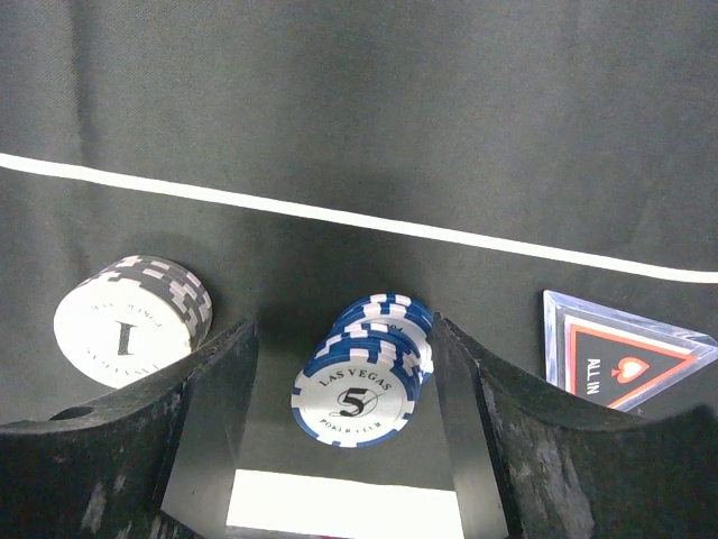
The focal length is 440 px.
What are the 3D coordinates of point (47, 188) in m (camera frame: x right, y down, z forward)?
(-0.097, -0.026, 0.134)

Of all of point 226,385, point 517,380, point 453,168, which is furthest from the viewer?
point 453,168

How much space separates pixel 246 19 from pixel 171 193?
55mm

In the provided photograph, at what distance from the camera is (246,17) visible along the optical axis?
115 millimetres

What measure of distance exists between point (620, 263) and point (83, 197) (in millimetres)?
178

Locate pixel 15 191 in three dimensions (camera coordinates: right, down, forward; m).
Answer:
(-0.107, -0.025, 0.134)

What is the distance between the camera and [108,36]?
116 mm

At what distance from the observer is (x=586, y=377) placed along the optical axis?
0.16 m

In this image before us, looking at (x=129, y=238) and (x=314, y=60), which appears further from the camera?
(x=129, y=238)

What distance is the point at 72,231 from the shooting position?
5.55 inches

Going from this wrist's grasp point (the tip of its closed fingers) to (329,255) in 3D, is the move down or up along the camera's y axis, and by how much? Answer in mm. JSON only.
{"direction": "up", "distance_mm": 25}

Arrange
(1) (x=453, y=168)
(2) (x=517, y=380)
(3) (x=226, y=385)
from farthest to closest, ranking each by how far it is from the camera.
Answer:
(1) (x=453, y=168)
(3) (x=226, y=385)
(2) (x=517, y=380)

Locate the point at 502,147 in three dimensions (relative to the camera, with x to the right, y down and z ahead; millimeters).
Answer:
(42, -37, 132)

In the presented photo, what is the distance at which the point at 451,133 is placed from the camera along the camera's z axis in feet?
0.43

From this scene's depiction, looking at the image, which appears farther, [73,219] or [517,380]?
[73,219]

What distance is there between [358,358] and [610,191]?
96 mm

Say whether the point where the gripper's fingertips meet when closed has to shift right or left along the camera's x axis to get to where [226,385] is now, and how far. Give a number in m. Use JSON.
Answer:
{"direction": "left", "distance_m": 0.029}

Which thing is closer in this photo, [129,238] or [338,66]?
[338,66]

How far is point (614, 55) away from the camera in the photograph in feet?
0.40

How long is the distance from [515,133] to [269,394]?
0.13 metres

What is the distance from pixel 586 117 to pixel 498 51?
0.110ft

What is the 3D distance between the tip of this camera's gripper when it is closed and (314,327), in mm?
16

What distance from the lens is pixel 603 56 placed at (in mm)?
122

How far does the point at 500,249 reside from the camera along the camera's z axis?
0.15 meters

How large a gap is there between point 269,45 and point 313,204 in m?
0.05

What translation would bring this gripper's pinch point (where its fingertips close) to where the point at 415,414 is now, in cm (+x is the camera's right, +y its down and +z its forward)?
(2.8, 3.9, 3.2)

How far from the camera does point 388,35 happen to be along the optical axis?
118 mm
